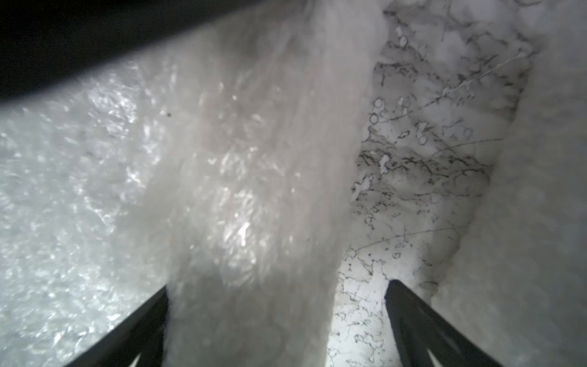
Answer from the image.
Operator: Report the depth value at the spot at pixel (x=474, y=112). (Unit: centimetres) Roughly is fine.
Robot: 12 centimetres
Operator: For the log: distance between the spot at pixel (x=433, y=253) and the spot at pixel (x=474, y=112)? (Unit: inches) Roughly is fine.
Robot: 3 inches
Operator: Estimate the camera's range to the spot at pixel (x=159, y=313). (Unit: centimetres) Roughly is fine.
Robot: 8 centimetres
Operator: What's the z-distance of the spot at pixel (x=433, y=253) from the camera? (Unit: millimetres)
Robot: 133 millimetres
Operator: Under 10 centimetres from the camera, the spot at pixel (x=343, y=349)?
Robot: No
